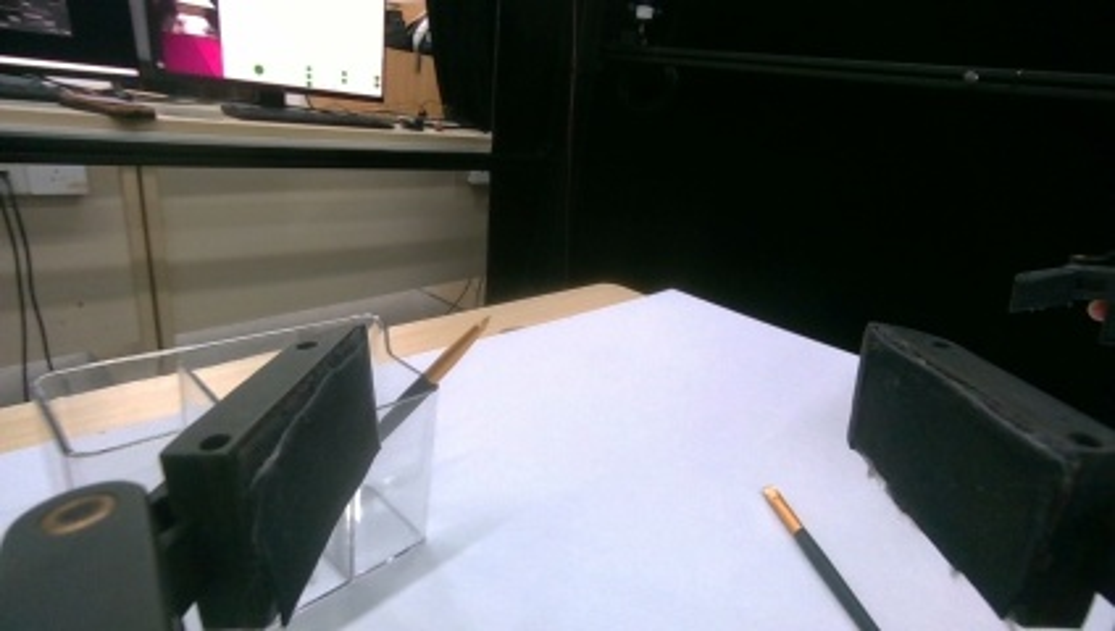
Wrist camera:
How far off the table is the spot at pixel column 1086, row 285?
Roughly 0.146 m
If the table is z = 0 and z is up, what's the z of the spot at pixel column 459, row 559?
Roughly 0.000 m
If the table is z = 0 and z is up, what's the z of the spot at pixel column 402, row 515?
Roughly 0.022 m
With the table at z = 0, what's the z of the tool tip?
Roughly 0.165 m
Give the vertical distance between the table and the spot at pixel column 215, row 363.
Roughly 0.097 m
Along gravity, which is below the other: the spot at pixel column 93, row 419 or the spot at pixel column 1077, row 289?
The spot at pixel column 93, row 419
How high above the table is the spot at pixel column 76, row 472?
Roughly 0.096 m
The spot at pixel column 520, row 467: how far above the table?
Roughly 0.000 m
